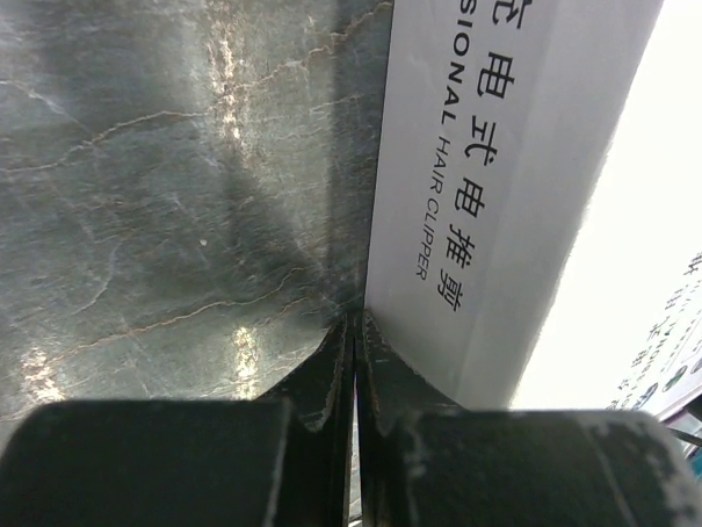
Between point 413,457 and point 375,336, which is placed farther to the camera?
point 375,336

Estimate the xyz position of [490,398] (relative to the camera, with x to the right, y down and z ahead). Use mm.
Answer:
(33, 32, 108)

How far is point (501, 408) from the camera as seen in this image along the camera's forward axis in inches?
4.17

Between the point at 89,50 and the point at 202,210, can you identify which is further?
the point at 202,210

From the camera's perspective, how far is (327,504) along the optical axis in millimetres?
62

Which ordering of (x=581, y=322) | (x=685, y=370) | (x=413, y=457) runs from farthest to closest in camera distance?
(x=685, y=370), (x=581, y=322), (x=413, y=457)

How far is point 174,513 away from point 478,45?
8.5 centimetres

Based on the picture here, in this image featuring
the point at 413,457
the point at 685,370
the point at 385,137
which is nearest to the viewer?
the point at 413,457

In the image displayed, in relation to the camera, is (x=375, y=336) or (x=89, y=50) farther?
(x=375, y=336)

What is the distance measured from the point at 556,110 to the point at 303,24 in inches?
2.16

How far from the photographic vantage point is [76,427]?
0.109 ft

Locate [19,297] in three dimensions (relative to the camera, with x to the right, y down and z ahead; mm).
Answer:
(-70, 7, 96)

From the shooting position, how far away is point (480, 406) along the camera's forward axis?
11.2 centimetres

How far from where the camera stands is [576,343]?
10.2 cm

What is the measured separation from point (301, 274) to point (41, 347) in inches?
2.54

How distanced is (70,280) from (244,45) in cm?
6.2

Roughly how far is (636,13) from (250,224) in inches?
3.43

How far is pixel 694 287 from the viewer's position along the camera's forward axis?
4.82 inches

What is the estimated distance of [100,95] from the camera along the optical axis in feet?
0.28

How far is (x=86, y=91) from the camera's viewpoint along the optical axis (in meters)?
0.08

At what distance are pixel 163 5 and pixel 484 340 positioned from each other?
94 mm

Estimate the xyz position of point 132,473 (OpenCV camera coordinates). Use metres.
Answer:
(-0.015, 0.014, 0.031)

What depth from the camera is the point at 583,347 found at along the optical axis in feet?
0.34
